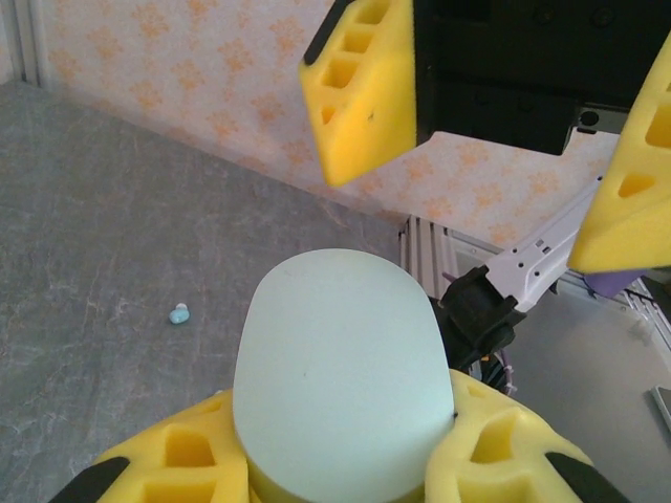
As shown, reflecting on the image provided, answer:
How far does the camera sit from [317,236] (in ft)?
2.171

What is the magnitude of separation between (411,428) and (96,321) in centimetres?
45.2

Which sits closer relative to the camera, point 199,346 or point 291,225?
point 199,346

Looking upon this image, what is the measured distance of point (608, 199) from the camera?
8.2cm

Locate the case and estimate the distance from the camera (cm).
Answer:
(342,381), 7.2 cm

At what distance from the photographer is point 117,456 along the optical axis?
0.209ft

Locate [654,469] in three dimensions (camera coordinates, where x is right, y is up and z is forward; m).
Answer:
(0.440, -0.295, 0.556)

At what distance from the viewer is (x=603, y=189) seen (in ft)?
0.272

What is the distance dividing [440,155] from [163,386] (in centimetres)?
56.3

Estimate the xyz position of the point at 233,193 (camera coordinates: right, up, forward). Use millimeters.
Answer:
(-157, 95, 665)

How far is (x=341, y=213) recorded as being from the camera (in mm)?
728

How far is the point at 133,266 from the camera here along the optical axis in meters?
0.499

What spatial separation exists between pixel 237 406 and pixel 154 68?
763mm

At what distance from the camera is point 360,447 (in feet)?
0.211

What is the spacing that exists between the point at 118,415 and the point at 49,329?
119 mm

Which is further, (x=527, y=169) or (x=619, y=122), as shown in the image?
(x=527, y=169)

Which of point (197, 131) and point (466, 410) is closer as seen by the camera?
point (466, 410)

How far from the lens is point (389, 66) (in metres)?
0.127
